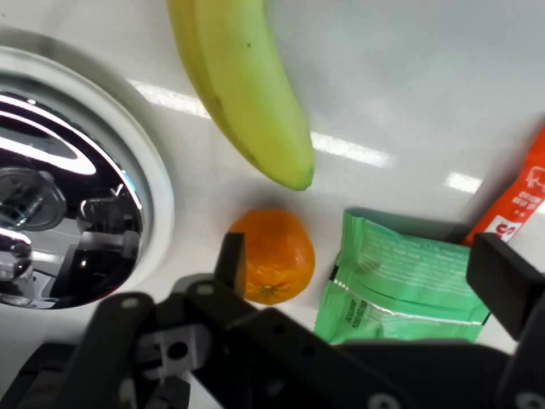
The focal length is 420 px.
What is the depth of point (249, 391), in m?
0.099
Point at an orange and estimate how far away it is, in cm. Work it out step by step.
Position in the image: (280, 258)
Edge pixels: (263, 208), (285, 301)
Size in the image = sqrt((285 - 263)**2 + (301 - 208)**2) = 96 px
True size ~ 4.9 cm
Distance = focal length * true size / size in the image = 420 * 4.9 / 96 = 21.4 cm
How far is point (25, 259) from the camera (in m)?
0.209
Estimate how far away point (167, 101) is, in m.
0.194
